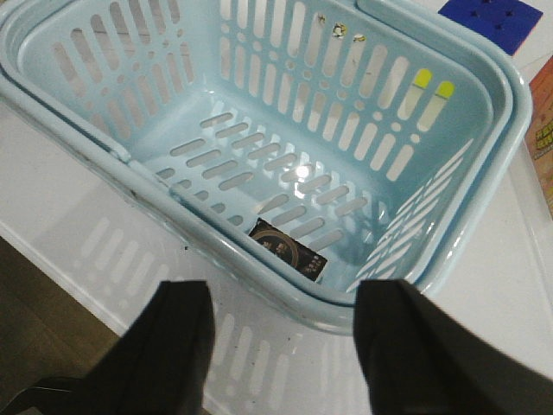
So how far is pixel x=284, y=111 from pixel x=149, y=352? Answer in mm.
Best guess: 383 mm.
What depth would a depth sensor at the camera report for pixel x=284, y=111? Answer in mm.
447 mm, roughly.
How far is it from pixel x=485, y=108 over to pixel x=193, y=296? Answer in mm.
Approximately 261 mm.
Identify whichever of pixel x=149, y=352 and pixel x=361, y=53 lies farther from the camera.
Pixel x=361, y=53 sits farther back.
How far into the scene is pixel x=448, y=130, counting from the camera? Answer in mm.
I'd say 331 mm.
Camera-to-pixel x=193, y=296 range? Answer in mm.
Roughly 104 mm from the viewpoint.
